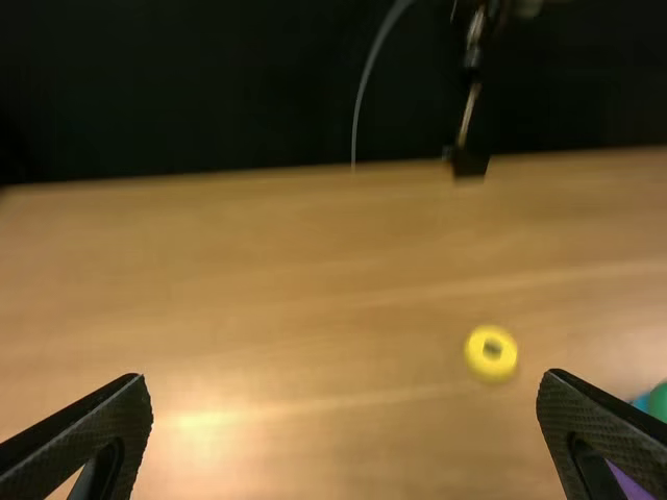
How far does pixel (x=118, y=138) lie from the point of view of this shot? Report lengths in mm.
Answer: roughly 618 mm
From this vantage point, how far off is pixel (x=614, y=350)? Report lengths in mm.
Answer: roughly 387 mm
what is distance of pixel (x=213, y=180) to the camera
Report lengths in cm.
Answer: roughly 56.7 cm
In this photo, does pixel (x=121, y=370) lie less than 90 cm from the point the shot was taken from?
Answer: yes
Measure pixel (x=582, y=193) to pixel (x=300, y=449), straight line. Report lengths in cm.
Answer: roughly 49.8 cm
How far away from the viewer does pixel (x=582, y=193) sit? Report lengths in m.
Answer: roughly 0.560 m
